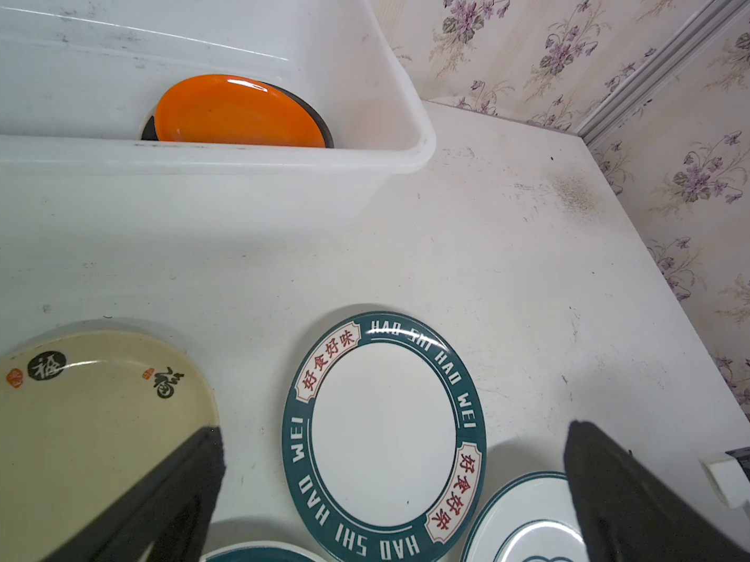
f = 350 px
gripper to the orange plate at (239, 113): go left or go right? Left.
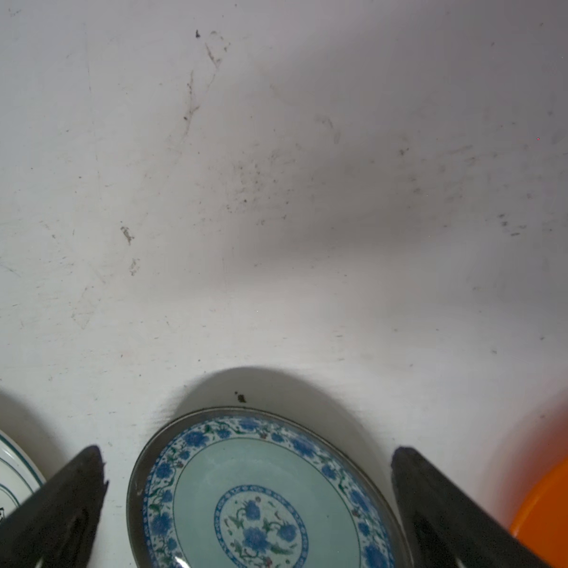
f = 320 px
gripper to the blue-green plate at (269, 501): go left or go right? Right.
